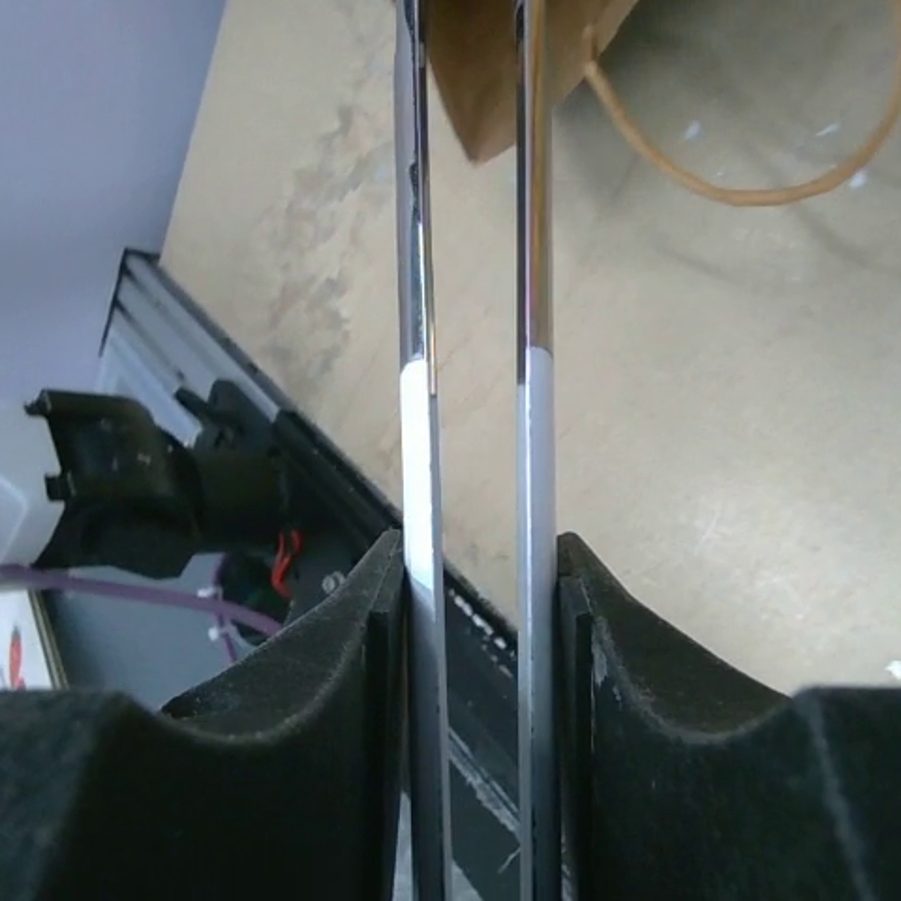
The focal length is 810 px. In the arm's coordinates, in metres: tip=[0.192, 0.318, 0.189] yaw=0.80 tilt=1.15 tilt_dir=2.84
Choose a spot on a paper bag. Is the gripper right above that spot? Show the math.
Paper bag: at (473, 55)
Where the gripper would land: (855, 526)
Offset right in the picture ≈ -0.103 m
Offset up in the picture ≈ 0.173 m
Picture right, in the arm's axes = (cos(yaw), sin(yaw)) = (cos(0.80), sin(0.80)) = (0.697, 0.717)
Picture up, in the arm's axes = (-sin(yaw), cos(yaw)) = (-0.717, 0.697)
Move = offset right * picture right + offset up * picture up = -0.103 * (0.697, 0.717) + 0.173 * (-0.717, 0.697) = (-0.196, 0.047) m
Target = tip + move = (0.192, 0.318) + (-0.196, 0.047) = (-0.004, 0.365) m
Length of the move = sqrt((-0.196)^2 + 0.047^2) = 0.202 m
Lined up (within 0.02 m)? 0.202 >= 0.02, so no
